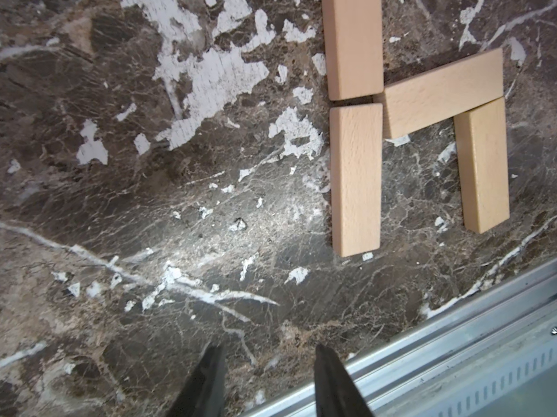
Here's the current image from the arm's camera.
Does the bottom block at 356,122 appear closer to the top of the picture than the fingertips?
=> yes
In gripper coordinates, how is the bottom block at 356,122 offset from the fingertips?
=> right 4.9 centimetres, up 4.9 centimetres and forward 10.8 centimetres
